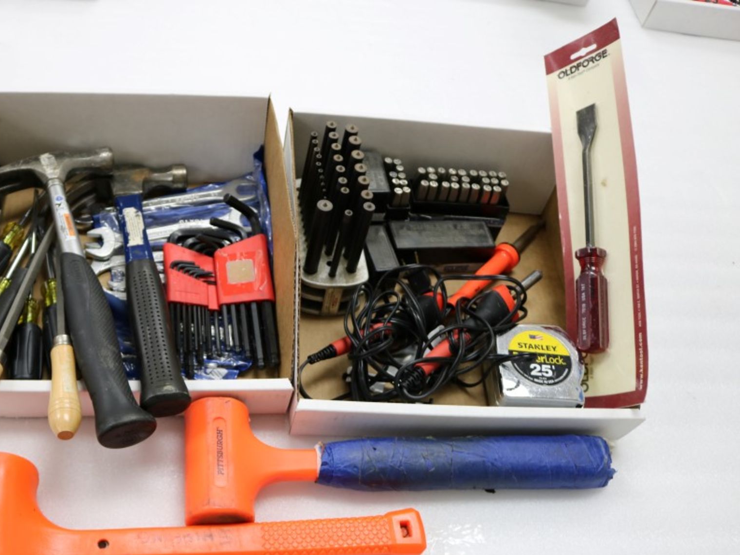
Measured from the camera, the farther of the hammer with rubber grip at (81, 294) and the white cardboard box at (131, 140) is the white cardboard box.
